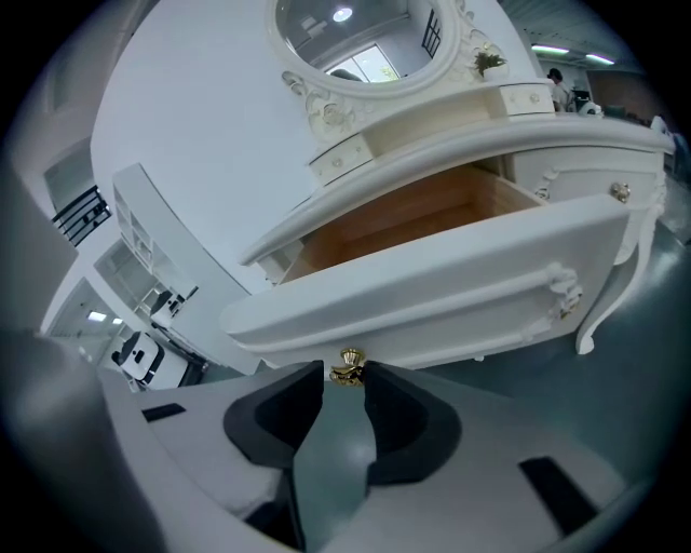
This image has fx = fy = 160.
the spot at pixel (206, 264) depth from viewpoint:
103.6 cm
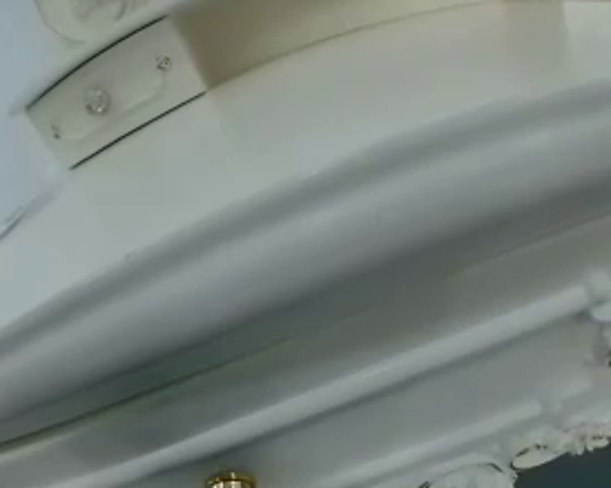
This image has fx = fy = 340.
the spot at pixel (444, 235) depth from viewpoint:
7.2 cm
